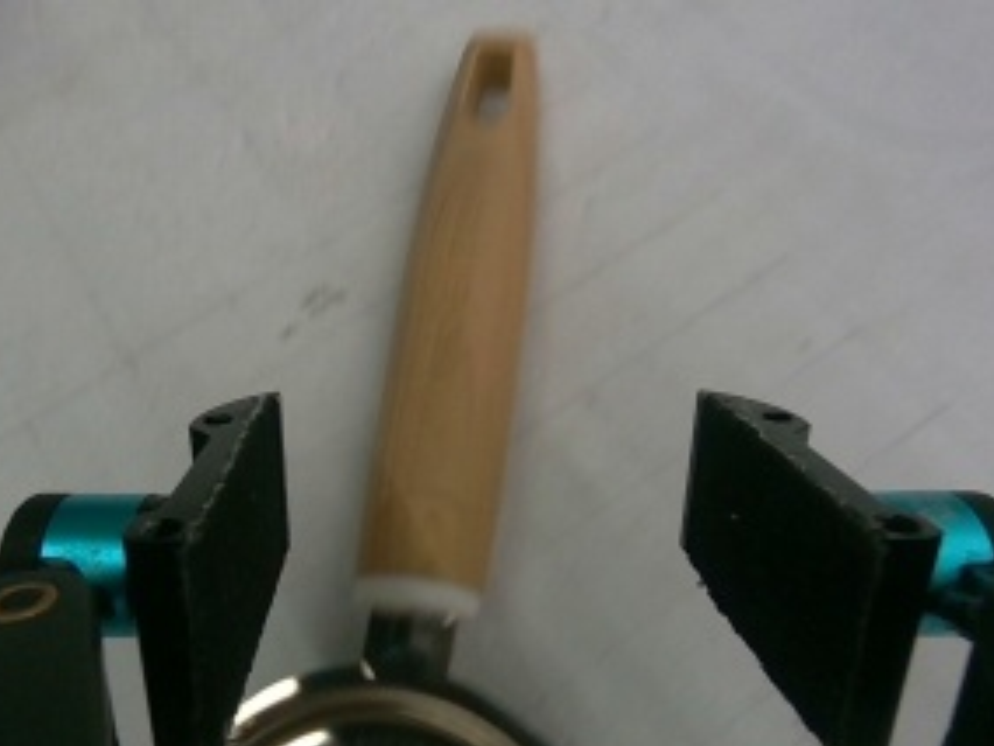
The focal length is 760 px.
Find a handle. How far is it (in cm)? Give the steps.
Location: (453, 365)
Edges: (401, 315), (518, 331)
Span in the image = sqrt((518 - 401)**2 + (331 - 315)**2) = 118 px
Real span ~ 2.1 cm
Distance from the camera = focal length * real span / span in the image = 760 * 2.1 / 118 = 13.5 cm
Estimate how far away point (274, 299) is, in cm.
15.3
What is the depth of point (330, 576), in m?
0.131
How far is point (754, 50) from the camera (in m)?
0.163
